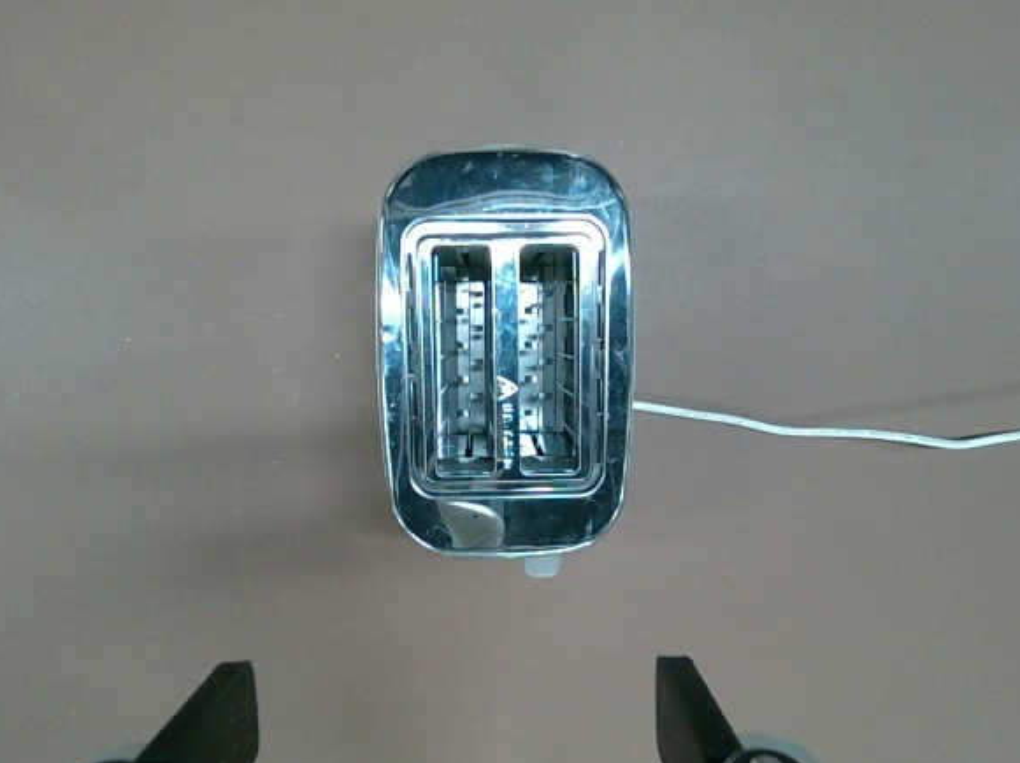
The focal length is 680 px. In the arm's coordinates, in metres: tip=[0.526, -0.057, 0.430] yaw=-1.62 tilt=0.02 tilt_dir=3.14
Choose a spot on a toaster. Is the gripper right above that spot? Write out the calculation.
Toaster: at (504, 421)
Where the gripper would land: (479, 460)
Gap right in the image ~ 0.016 m
Gap up in the image ~ 0.027 m
Image right, in the arm's axes = (cos(yaw), sin(yaw)) = (cos(-1.62), sin(-1.62)) = (-0.049, -0.999)
Image up, in the arm's axes = (-sin(yaw), cos(yaw)) = (0.999, -0.049)
Move = gap right * image right + gap up * image up = 0.016 * (-0.049, -0.999) + 0.027 * (0.999, -0.049) = (0.026, -0.017) m
Target = tip + move = (0.526, -0.057) + (0.026, -0.017) = (0.552, -0.074) m
Distance to move = sqrt(0.026**2 + (-0.017)**2) = 0.031 m
Lined up (within 0.02 m)? 0.031 >= 0.02, so no
